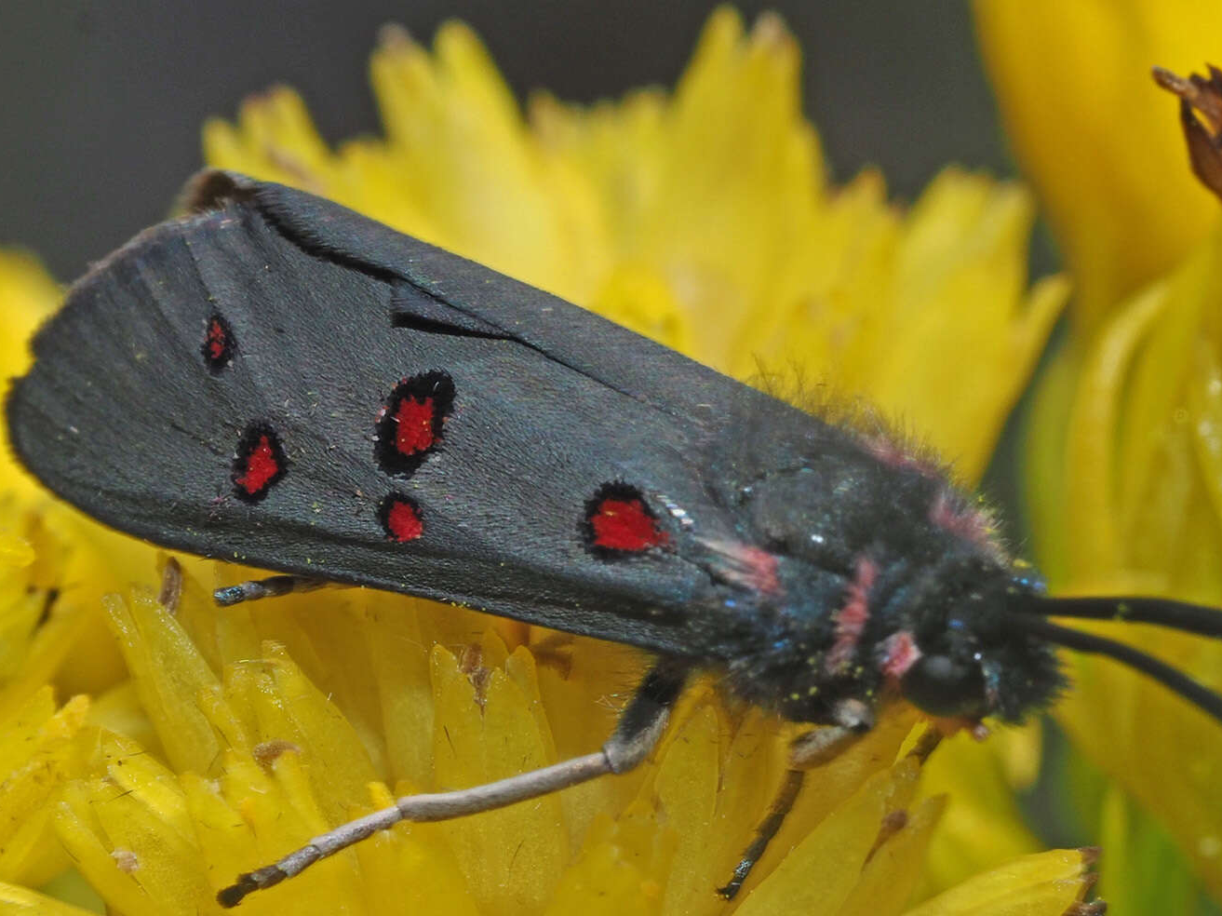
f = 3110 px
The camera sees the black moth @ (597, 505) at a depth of 4.8cm.
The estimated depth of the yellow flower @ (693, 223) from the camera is 6.5cm.
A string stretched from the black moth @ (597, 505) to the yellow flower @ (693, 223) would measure 1.8cm.
